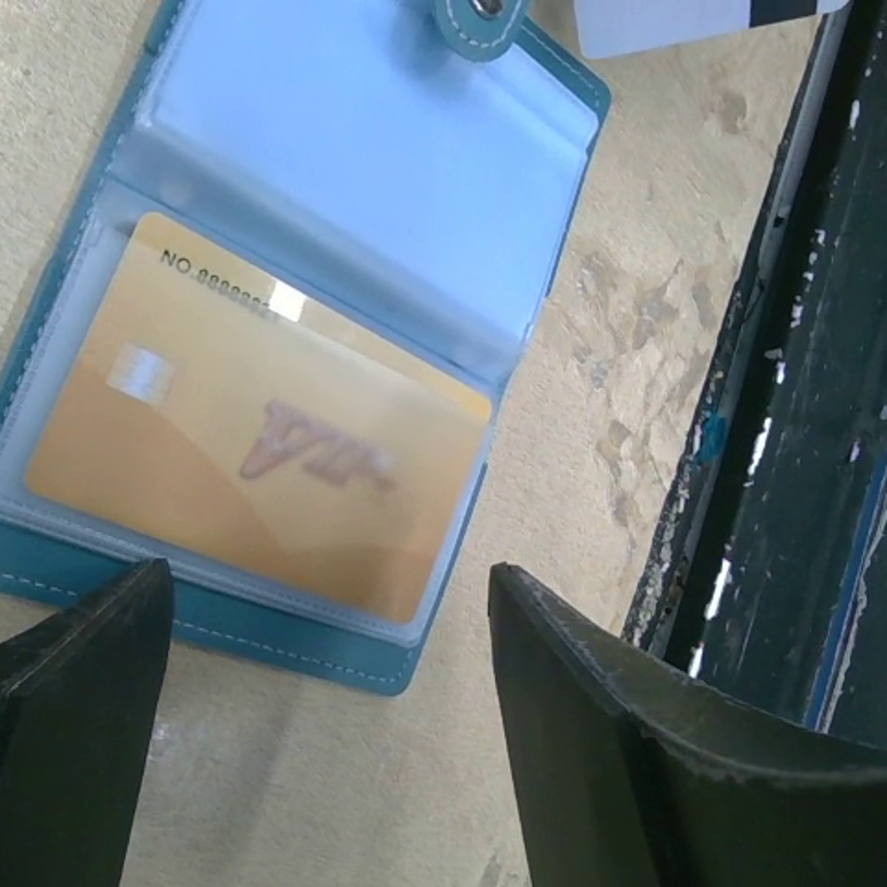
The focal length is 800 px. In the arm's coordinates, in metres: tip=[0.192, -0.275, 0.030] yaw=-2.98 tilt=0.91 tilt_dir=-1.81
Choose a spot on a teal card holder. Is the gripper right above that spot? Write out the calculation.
Teal card holder: at (359, 137)
Spot straight below the gripper: (299, 569)
Offset right in the image ≈ 0.011 m
Offset up in the image ≈ 0.087 m
Image right, in the arm's axes = (cos(yaw), sin(yaw)) = (cos(-2.98), sin(-2.98)) = (-0.987, -0.161)
Image up, in the arm's axes = (-sin(yaw), cos(yaw)) = (0.161, -0.987)
Move = offset right × image right + offset up × image up = 0.011 × (-0.987, -0.161) + 0.087 × (0.161, -0.987) = (0.003, -0.088) m
Target = tip + move = (0.192, -0.275) + (0.003, -0.088) = (0.195, -0.363) m
Length of the move = √(0.003² + (-0.088)²) = 0.088 m
Lined up (within 0.02 m)? 0.088 ≥ 0.02, so no
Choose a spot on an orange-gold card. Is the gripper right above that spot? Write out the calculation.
Orange-gold card: at (255, 435)
Spot straight below the gripper: (299, 569)
Offset right in the image ≈ -0.010 m
Offset up in the image ≈ 0.027 m
Image right, in the arm's axes = (cos(yaw), sin(yaw)) = (cos(-2.98), sin(-2.98)) = (-0.987, -0.161)
Image up, in the arm's axes = (-sin(yaw), cos(yaw)) = (0.161, -0.987)
Move = offset right × image right + offset up × image up = -0.010 × (-0.987, -0.161) + 0.027 × (0.161, -0.987) = (0.014, -0.025) m
Target = tip + move = (0.192, -0.275) + (0.014, -0.025) = (0.206, -0.300) m
Length of the move = √(0.014² + (-0.025)²) = 0.029 m
Lined up (within 0.02 m)? 0.029 ≥ 0.02, so no
